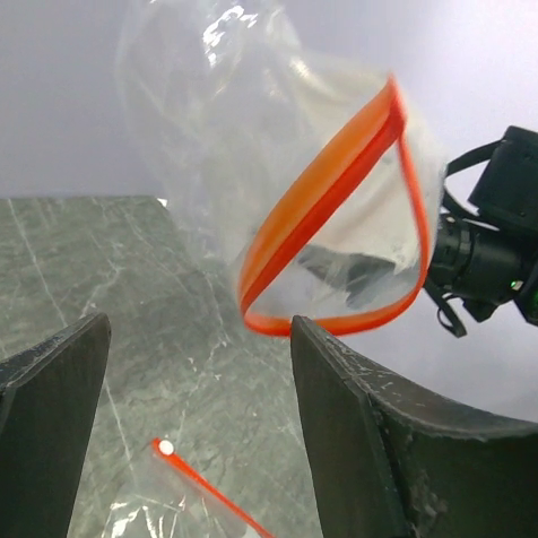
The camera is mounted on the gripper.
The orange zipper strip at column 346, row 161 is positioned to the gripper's right.
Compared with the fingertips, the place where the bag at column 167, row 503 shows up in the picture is lower.
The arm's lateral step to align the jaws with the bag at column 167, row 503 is 4.6 centimetres to the left.
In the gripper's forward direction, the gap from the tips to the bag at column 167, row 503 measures 1.8 centimetres.
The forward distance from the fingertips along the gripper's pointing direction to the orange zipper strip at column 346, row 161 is 1.4 centimetres.
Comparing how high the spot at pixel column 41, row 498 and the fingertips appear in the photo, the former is lower.
